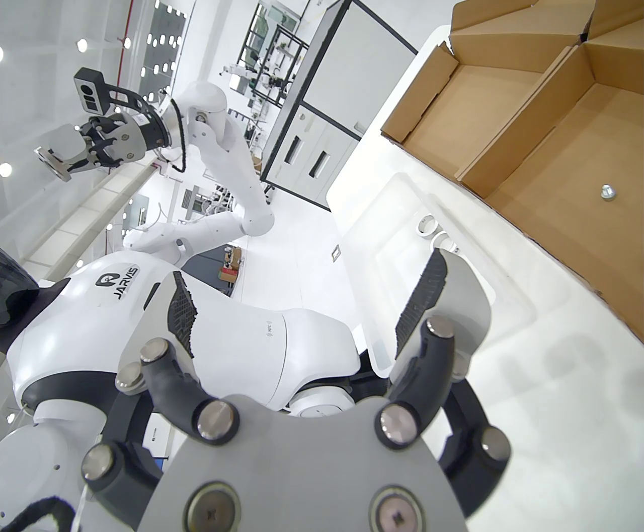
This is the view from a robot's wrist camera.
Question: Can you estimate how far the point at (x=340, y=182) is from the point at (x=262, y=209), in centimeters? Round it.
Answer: 39 cm

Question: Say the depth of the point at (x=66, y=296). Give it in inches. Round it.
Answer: 15 in

